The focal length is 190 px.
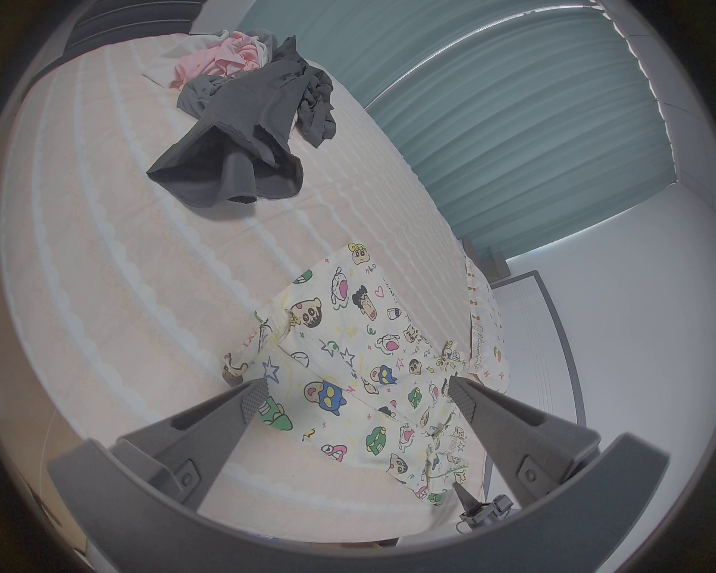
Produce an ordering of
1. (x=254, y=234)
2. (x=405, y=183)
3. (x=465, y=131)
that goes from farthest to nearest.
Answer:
1. (x=465, y=131)
2. (x=405, y=183)
3. (x=254, y=234)

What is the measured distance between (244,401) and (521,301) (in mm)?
1532

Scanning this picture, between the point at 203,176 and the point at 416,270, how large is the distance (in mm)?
523

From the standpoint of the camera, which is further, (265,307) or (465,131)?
(465,131)

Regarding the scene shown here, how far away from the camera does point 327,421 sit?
19.7cm

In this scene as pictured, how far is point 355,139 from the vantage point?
0.594 m

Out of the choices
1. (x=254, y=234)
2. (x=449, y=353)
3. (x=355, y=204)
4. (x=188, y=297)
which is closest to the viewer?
(x=188, y=297)

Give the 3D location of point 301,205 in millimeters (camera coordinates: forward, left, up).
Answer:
(306, 94, 137)

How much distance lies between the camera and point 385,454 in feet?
0.790

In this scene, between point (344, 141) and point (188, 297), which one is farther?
point (344, 141)

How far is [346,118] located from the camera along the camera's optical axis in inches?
24.89

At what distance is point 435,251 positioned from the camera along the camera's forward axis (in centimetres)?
74.6

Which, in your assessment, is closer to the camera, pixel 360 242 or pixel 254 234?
pixel 254 234

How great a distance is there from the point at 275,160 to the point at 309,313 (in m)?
0.250

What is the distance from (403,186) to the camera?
30.01 inches

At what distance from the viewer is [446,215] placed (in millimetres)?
1452

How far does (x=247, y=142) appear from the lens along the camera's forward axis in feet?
0.598

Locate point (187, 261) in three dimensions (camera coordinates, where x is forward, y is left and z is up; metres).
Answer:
(0.163, 0.178, 0.026)

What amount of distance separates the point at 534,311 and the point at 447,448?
109.0 centimetres

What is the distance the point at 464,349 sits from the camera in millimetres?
646

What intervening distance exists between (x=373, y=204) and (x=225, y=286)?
42.1cm

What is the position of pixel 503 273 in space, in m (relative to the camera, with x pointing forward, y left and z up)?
(1.310, -1.173, 0.104)

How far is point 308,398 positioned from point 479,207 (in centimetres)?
168.7
